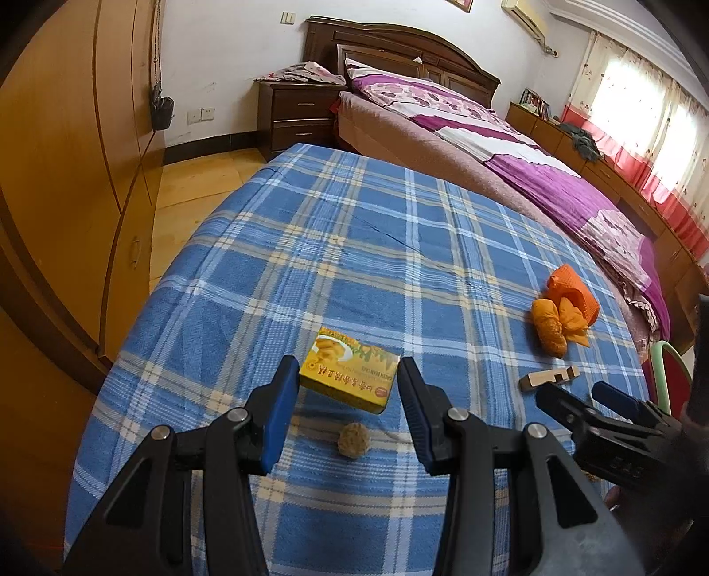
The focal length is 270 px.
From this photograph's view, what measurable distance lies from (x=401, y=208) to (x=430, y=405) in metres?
0.244

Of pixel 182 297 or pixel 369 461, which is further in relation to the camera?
pixel 182 297

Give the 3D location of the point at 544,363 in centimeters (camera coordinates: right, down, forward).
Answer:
(16.6, 6.0, 18.5)

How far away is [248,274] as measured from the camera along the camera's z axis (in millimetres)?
186

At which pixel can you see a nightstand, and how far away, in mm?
[301,110], 1283 mm

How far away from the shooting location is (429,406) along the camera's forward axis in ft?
0.260

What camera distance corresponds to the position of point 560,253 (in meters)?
0.324

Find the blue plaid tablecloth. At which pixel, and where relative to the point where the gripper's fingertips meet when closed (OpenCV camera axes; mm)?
[354,247], offset (3, -73, 96)

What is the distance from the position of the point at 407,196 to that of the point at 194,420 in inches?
12.01

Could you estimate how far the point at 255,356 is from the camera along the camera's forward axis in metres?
0.149

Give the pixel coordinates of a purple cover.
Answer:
(509, 150)

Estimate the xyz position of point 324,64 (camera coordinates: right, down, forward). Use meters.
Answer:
(-0.181, -1.517, 1.328)

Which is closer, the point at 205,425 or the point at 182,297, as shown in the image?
the point at 205,425

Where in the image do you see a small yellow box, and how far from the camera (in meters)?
(349, 370), 0.114 meters

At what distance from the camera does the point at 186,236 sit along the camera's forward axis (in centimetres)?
97.7

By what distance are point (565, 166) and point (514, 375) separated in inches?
91.78

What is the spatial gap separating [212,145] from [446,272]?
184.6 centimetres

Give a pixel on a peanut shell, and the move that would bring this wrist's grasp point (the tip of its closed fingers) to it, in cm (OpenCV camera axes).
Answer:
(353,439), offset (0.1, 3.8, -0.8)

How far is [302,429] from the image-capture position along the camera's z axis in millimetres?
129

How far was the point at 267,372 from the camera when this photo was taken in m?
0.145

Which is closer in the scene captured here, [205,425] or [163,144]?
[205,425]

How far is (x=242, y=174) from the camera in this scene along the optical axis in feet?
4.432

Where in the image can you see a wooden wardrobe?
(58, 177)
